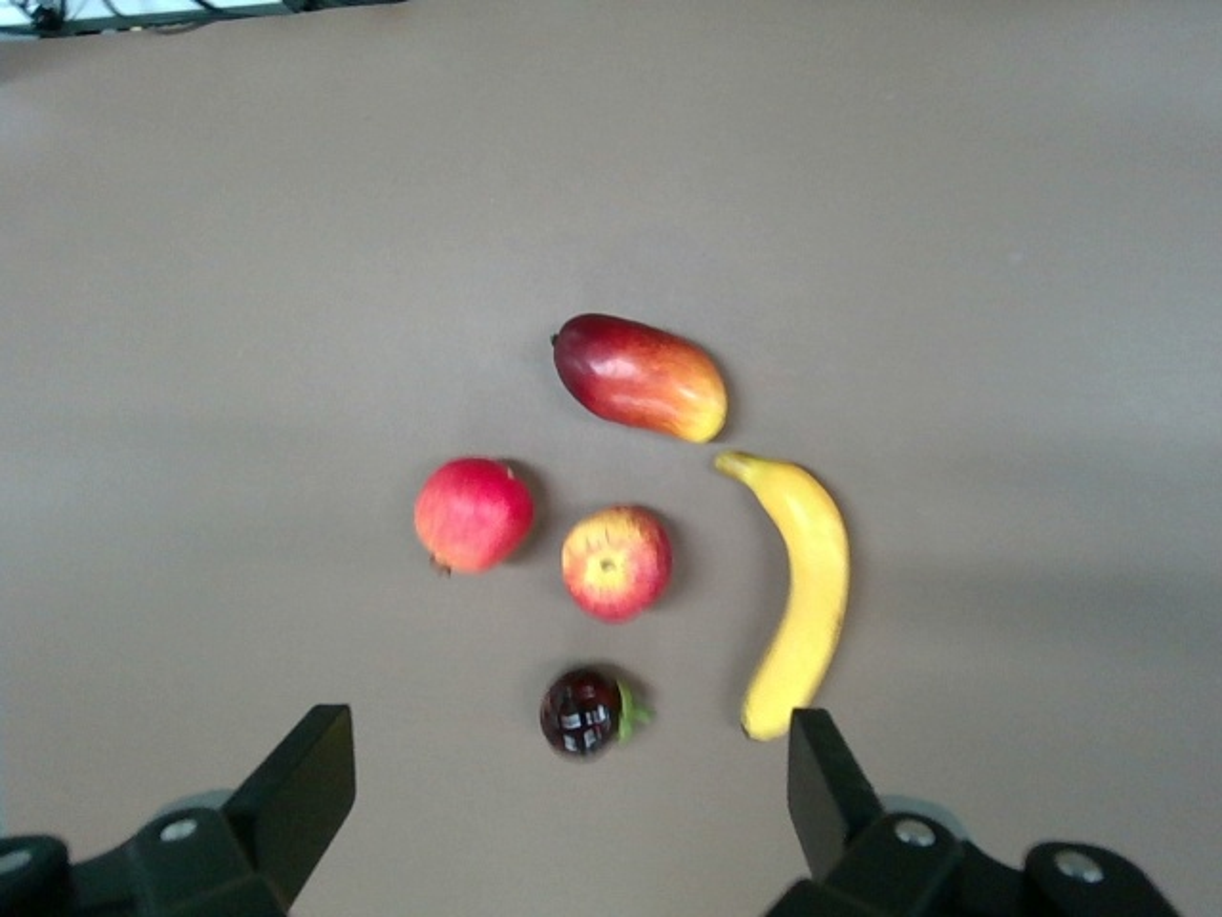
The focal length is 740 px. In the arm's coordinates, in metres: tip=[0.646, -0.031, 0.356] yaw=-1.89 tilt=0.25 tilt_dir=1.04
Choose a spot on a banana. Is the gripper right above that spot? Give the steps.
Banana: at (804, 511)
Going straight down, the gripper lands at: (728, 537)
Error right in the image ~ 0.052 m
Error up in the image ~ 0.022 m
Image right, in the arm's axes = (cos(yaw), sin(yaw)) = (cos(-1.89), sin(-1.89)) = (-0.314, -0.949)
Image up, in the arm's axes = (-sin(yaw), cos(yaw)) = (0.949, -0.314)
Move = error right * image right + error up * image up = 0.052 * (-0.314, -0.949) + 0.022 * (0.949, -0.314) = (0.005, -0.056) m
Target = tip + move = (0.646, -0.031) + (0.005, -0.056) = (0.651, -0.087) m
Distance to move = sqrt(0.005**2 + (-0.056)**2) = 0.056 m
Lined up (within 0.02 m)? 0.056 >= 0.02, so no
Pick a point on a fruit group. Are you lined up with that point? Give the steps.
Fruit group: at (642, 377)
Going straight down, the gripper lands at: (728, 537)
Error right in the image ~ -0.046 m
Error up in the image ~ 0.107 m
Image right, in the arm's axes = (cos(yaw), sin(yaw)) = (cos(-1.89), sin(-1.89)) = (-0.314, -0.949)
Image up, in the arm's axes = (-sin(yaw), cos(yaw)) = (0.949, -0.314)
Move = error right * image right + error up * image up = -0.046 * (-0.314, -0.949) + 0.107 * (0.949, -0.314) = (0.116, 0.010) m
Target = tip + move = (0.646, -0.031) + (0.116, 0.010) = (0.762, -0.021) m
Distance to move = sqrt(0.116**2 + 0.010**2) = 0.116 m
Lined up (within 0.02 m)? 0.116 >= 0.02, so no
